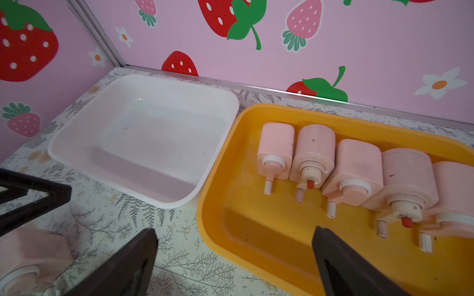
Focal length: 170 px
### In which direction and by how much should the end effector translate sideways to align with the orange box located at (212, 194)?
3.4cm to the left

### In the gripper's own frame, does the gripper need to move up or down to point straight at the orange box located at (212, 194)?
down

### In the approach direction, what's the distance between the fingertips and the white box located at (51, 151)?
21.8cm

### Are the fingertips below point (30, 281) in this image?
no

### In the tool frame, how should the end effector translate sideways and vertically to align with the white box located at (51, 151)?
35.8cm to the left and 6.7cm down

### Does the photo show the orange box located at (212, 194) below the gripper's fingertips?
no

